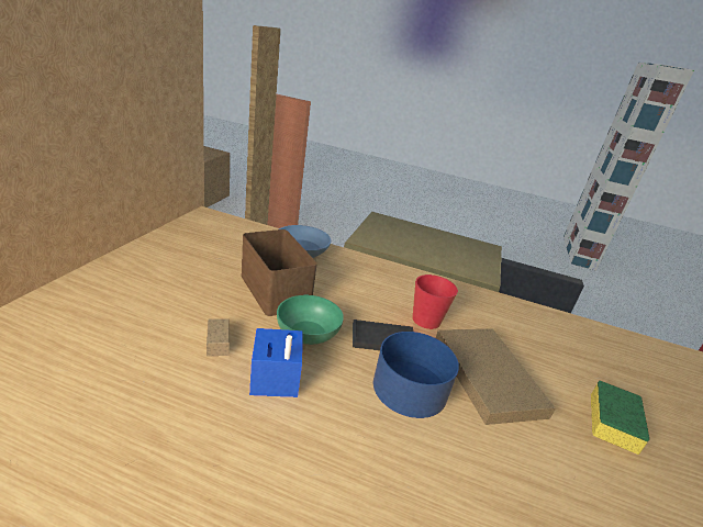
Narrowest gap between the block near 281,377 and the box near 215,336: 4.2 cm
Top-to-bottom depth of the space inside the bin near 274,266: 9.4 cm
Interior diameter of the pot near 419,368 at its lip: 11.5 cm
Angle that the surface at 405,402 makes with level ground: 90 deg
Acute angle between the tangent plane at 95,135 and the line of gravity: 0 deg
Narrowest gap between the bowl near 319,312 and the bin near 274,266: 1.2 cm
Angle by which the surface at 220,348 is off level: 88 deg
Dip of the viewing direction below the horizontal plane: 28 deg
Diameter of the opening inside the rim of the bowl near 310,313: 10.9 cm
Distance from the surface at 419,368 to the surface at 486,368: 11.0 cm
